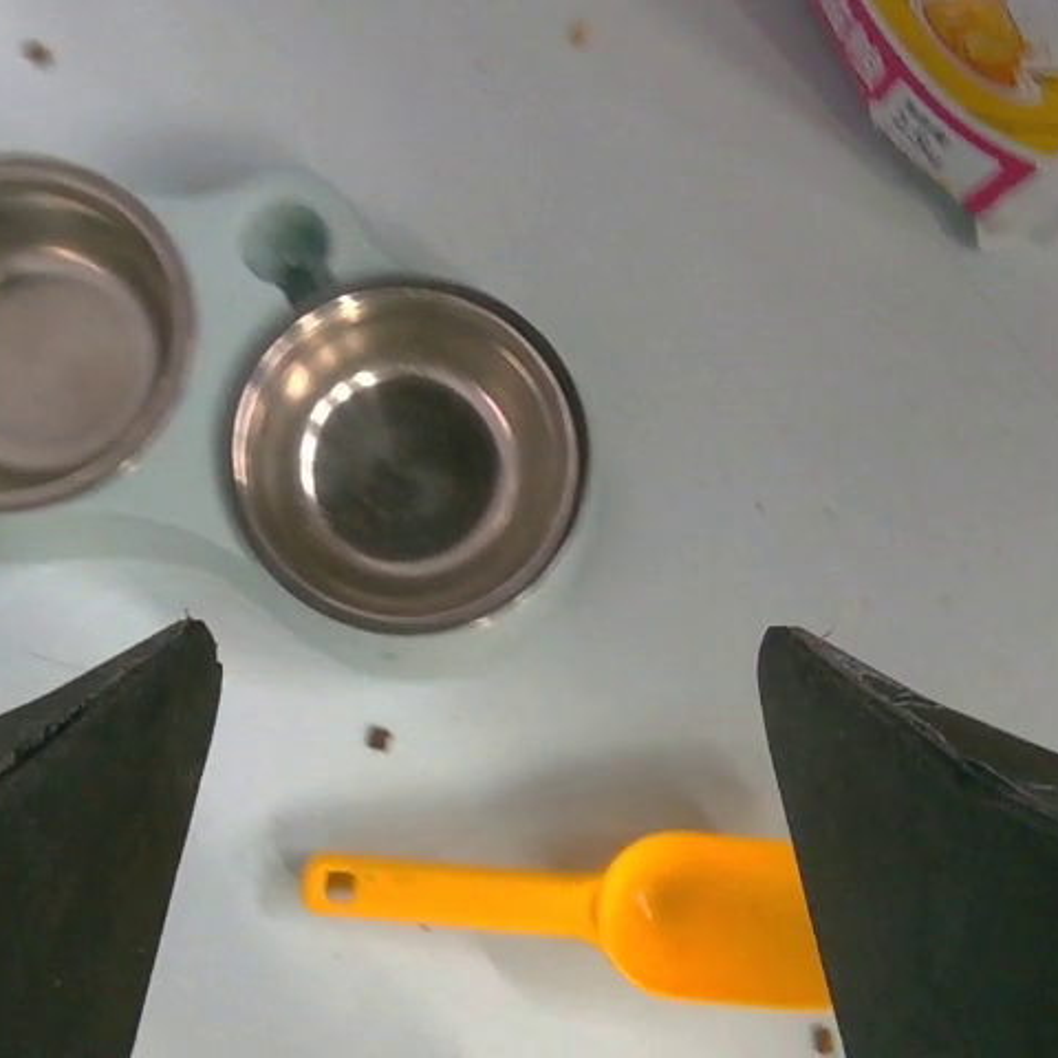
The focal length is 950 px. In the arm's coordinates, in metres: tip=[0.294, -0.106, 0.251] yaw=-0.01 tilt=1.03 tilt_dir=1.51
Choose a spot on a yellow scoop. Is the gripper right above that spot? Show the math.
Yellow scoop: at (691, 913)
Spot straight below the gripper: (433, 662)
Error right in the picture ≈ 0.098 m
Error up in the picture ≈ -0.096 m
Picture right, in the arm's axes = (cos(yaw), sin(yaw)) = (cos(-0.01), sin(-0.01)) = (1.000, -0.010)
Picture up, in the arm's axes = (-sin(yaw), cos(yaw)) = (0.010, 1.000)
Move = error right × picture right + error up × picture up = 0.098 × (1.000, -0.010) + (-0.096) × (0.010, 1.000) = (0.097, -0.097) m
New position = tip + move = (0.294, -0.106) + (0.097, -0.097) = (0.391, -0.203) m
Distance to move = √(0.097² + (-0.097)²) = 0.137 m
Lined up (within 0.02 m)? 0.137 ≥ 0.02, so no
